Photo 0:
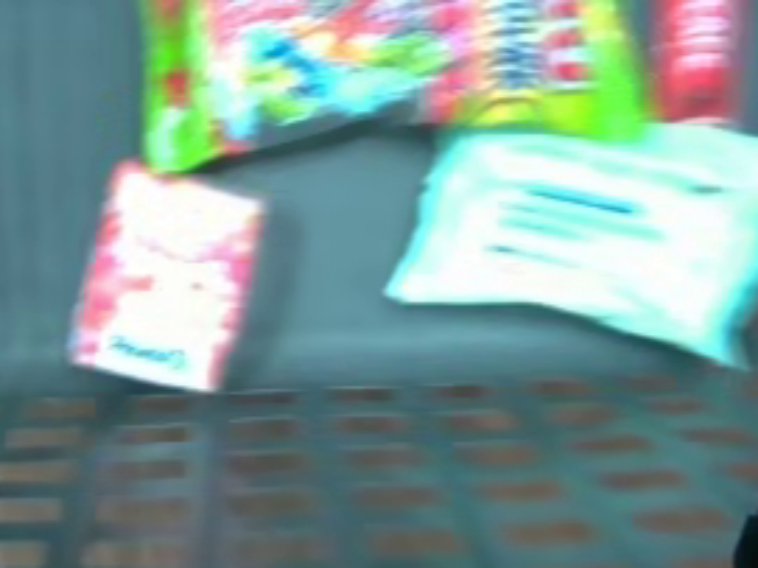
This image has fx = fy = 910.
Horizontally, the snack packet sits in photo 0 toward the left.
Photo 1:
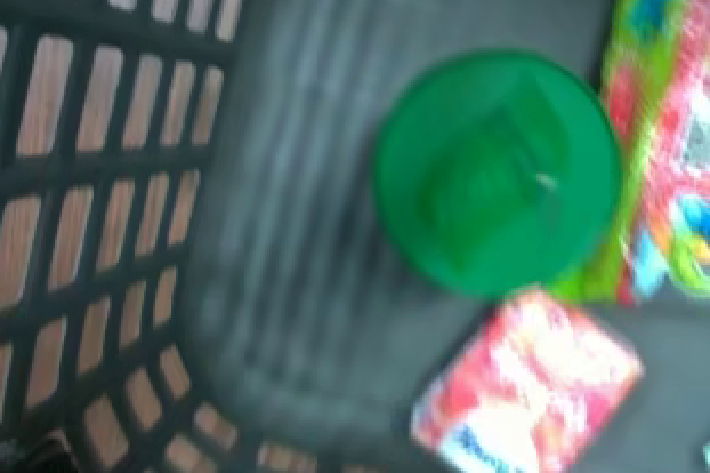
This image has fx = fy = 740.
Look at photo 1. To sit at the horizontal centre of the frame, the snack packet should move left.
